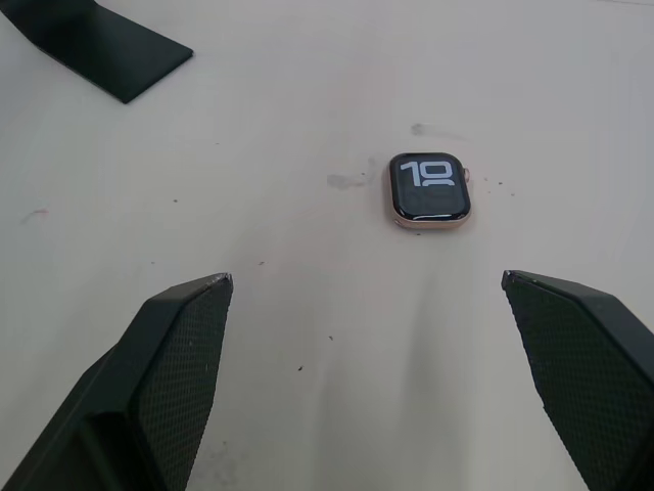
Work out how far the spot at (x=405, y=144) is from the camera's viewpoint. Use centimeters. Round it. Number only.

22

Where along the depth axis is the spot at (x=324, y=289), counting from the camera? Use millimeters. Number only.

171

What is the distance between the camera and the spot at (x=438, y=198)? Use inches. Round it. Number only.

7

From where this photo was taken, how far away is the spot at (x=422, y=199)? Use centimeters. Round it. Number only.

18

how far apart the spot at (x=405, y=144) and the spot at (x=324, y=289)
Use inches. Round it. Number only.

4

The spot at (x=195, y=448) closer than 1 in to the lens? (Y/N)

N.

